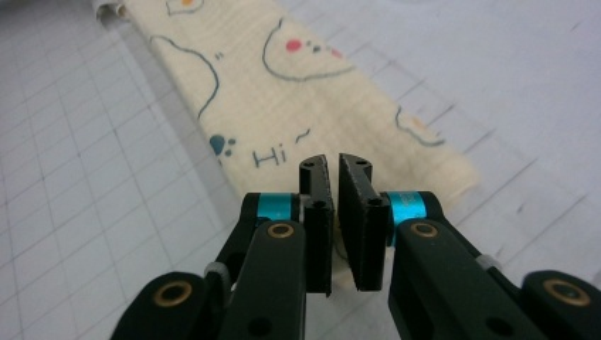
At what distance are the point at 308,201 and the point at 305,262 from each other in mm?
20

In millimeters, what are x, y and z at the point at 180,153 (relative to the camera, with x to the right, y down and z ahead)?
(-62, -8, 160)

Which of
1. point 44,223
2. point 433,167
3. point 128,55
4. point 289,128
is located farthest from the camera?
point 128,55

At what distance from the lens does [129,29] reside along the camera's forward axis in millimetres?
226

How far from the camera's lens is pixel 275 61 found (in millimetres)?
153

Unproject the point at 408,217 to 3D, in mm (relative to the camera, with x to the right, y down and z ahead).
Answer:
(27, 12, 78)

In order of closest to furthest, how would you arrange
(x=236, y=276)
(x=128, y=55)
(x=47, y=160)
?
1. (x=236, y=276)
2. (x=47, y=160)
3. (x=128, y=55)

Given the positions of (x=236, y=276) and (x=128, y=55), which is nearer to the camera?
(x=236, y=276)

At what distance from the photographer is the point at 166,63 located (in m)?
0.17

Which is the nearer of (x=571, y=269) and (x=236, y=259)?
(x=236, y=259)

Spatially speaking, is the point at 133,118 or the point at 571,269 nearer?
the point at 571,269

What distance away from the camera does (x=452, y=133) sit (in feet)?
0.43

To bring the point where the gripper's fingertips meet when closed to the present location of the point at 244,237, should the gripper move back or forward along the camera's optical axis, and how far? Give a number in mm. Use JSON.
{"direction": "back", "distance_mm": 36}

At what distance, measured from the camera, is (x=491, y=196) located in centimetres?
11.7

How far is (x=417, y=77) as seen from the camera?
14.9cm

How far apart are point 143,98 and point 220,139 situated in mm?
89

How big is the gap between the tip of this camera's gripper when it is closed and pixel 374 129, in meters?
0.03

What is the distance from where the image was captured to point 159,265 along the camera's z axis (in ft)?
0.44

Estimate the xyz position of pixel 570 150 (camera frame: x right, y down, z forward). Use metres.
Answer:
(0.105, -0.007, 0.118)

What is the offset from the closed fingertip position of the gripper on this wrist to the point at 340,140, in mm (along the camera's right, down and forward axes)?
(7, -18, 7)

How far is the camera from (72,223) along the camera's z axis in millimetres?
156

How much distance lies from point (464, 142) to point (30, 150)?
0.800 feet

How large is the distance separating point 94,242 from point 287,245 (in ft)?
0.42

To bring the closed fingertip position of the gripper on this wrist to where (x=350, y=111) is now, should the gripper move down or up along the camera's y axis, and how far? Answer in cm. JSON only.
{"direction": "up", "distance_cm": 2.9}

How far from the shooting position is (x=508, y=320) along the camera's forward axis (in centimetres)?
4.5

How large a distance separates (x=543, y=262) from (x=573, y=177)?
36mm

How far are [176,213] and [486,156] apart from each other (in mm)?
138
